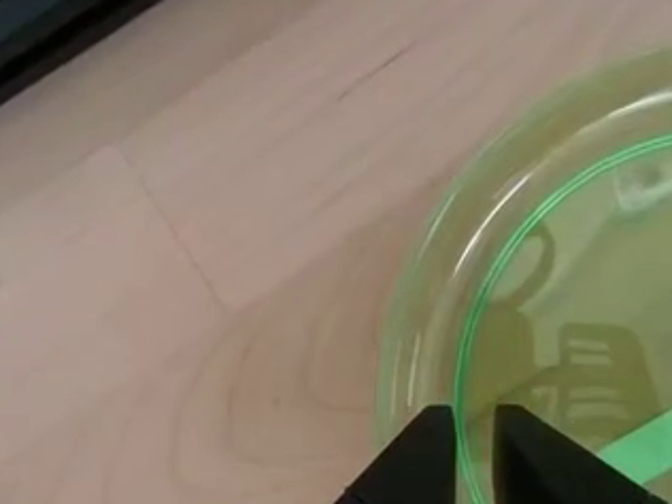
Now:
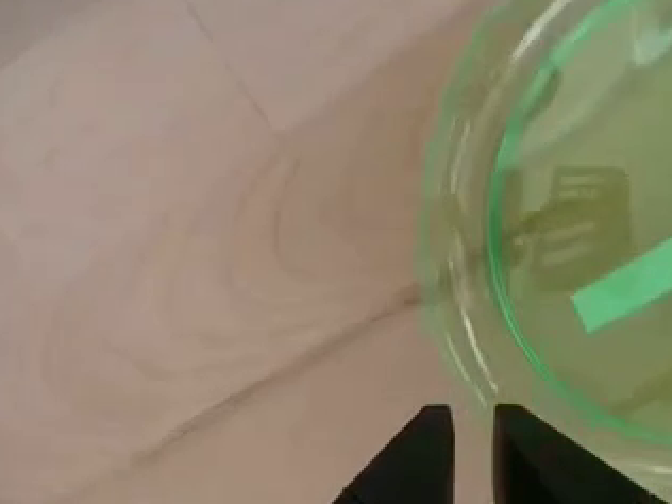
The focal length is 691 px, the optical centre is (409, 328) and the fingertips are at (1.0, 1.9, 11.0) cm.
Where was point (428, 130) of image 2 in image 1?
[389, 306]
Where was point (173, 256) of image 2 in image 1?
[116, 437]
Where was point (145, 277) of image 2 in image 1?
[84, 460]
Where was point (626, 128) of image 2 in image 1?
[602, 294]
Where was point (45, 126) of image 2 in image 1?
out of view
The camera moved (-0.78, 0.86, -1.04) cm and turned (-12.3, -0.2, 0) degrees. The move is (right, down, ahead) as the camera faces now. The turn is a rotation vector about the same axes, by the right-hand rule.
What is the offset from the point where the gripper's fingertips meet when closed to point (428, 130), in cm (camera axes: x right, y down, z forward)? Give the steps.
In image 1: (389, 306)
Lens distortion: small
With the camera's turn undone = (389, 306) rotated by (12.3, 0.2, 0) degrees = (391, 154)
Shift in x = 391 − 428 = -37 px
Pixels from centre = 391 − 409 = -18 px
Depth = (focal length × move right − pixels from centre × move ahead) / shift = (691 × (-0.78) − (-18) × (-1.04)) / (-37) = (-538.98 − 18.72) / (-37) = -557.7 / (-37) = 15.1 cm
Right of the camera = (x − centre x) × depth / focal length = (428 − 409) × 15.1 / 691 = 0.4 cm
Down from the camera = (y − centre y) × depth / focal length = (130 − 328) × 15.1 / 691 = -4.3 cm
From the fingertips = (right, down, depth) − fingertips = (0.4, -4.3, 15.1) − (1.0, 1.9, 11.0) = (-0.6, -6.2, 4.1) cm
Is that point where the fingertips would close? no
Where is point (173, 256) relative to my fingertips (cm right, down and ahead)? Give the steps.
In image 1: (116, 437)
Lens distortion: small
With the camera's turn undone = (116, 437) rotated by (12.3, 0.2, 0) degrees = (122, 288)
Shift in x = 122 − 173 = -51 px
Pixels from centre = 122 − 409 = -287 px
Depth = (focal length × move right − pixels from centre × move ahead) / shift = (691 × (-0.78) − (-287) × (-1.04)) / (-51) = (-538.98 − 298.48) / (-51) = -837.46 / (-51) = 16.4 cm
Right of the camera = (x − centre x) × depth / focal length = (173 − 409) × 16.4 / 691 = -5.6 cm
Down from the camera = (y − centre y) × depth / focal length = (256 − 328) × 16.4 / 691 = -1.7 cm
From the fingertips = (right, down, depth) − fingertips = (-5.6, -1.7, 16.4) − (1.0, 1.9, 11.0) = (-6.6, -3.6, 5.4) cm
Is that point where the fingertips would close? no
